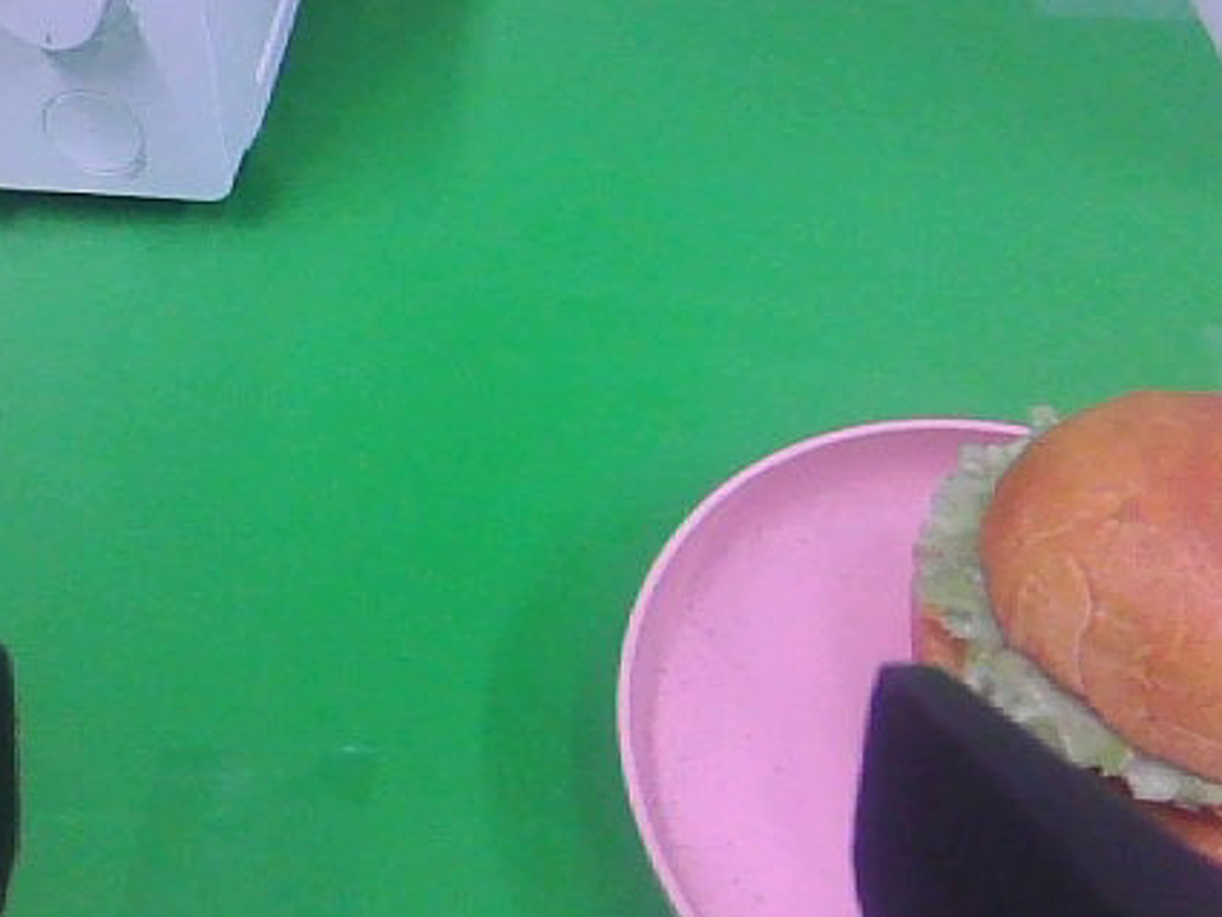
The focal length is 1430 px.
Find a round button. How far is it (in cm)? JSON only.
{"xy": [96, 130], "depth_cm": 50.3}
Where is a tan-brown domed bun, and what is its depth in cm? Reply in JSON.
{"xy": [1177, 538], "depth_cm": 32.5}
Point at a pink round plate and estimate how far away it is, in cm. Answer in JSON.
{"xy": [774, 605], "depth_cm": 41.5}
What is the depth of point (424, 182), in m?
0.555
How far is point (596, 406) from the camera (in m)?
0.476
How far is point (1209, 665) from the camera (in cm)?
31.6
